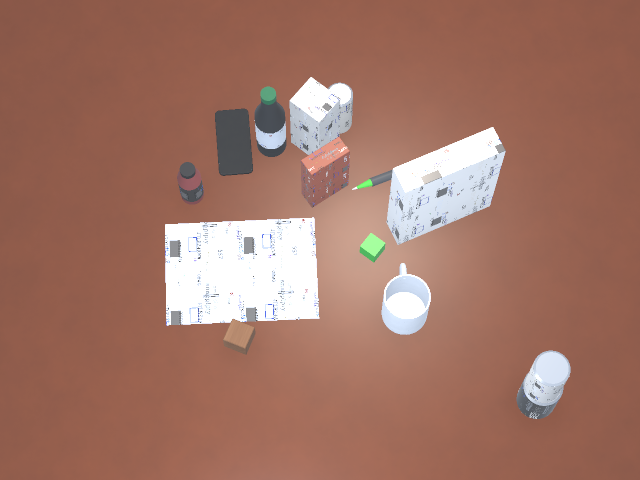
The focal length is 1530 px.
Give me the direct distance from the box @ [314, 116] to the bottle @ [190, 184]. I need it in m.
about 0.28 meters
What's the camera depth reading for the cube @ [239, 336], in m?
about 2.91 meters
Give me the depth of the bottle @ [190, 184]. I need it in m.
about 2.97 meters
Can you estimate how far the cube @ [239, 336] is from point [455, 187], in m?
about 0.50 meters
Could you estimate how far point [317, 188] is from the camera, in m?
about 2.98 meters
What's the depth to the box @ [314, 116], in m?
about 2.91 meters
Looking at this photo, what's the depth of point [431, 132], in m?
about 3.11 meters
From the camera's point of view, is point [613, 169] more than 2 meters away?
yes
